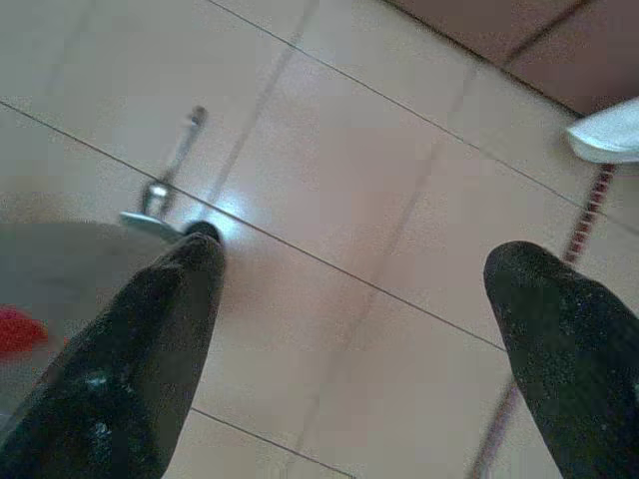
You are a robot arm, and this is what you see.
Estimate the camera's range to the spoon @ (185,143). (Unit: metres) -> Roughly 0.624 metres
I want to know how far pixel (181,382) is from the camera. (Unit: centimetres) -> Roughly 7.3 centimetres
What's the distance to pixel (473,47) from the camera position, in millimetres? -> Roughly 655 millimetres
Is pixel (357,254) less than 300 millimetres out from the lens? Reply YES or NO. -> NO
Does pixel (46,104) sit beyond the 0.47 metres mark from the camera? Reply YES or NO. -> YES
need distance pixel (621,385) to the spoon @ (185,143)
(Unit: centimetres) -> Roughly 64.1 centimetres
